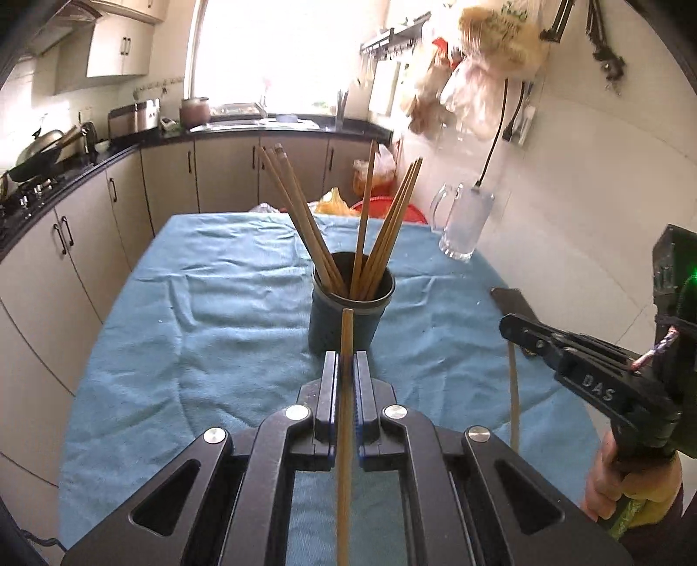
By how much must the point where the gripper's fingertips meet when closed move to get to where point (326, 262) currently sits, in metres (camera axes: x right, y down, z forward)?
(-0.019, -0.061, 0.126)

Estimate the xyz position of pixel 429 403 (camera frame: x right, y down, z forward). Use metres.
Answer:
(0.094, 0.128, 0.275)

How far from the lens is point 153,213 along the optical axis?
1296 mm

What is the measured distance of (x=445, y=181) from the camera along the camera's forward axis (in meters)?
0.872

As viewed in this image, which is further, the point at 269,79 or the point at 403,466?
the point at 269,79

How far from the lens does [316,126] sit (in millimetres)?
1317

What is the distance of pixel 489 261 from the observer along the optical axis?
2.251 ft

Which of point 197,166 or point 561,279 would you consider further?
point 197,166

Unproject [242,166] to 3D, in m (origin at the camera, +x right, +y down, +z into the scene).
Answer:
(-0.564, -0.671, 1.271)

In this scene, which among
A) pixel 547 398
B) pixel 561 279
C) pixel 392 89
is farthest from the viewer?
pixel 392 89

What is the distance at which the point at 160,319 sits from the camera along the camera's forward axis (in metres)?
0.291

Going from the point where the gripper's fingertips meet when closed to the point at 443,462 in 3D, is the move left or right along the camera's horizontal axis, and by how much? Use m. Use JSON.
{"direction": "right", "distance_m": 0.025}

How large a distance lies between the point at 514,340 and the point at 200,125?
1927 millimetres

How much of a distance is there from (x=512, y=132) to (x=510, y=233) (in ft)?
0.922

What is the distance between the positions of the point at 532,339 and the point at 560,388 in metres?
0.289

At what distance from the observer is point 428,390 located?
0.946 feet

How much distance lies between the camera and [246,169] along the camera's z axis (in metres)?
1.285

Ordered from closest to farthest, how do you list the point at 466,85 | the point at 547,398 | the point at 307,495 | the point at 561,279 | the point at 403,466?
1. the point at 403,466
2. the point at 307,495
3. the point at 547,398
4. the point at 561,279
5. the point at 466,85

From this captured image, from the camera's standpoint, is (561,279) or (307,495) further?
(561,279)

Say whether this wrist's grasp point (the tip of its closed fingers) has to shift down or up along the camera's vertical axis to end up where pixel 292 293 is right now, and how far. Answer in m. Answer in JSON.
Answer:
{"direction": "up", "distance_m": 0.030}

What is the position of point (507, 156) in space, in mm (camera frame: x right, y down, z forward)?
(438, -365, 566)

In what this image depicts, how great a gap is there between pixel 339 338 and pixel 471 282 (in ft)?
1.088

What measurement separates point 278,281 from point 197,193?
1.307 meters

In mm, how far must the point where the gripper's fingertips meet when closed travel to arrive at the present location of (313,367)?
170

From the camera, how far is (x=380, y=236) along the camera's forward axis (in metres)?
0.279

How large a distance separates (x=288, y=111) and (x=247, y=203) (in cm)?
84.3

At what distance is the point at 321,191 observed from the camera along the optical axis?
57.49 inches
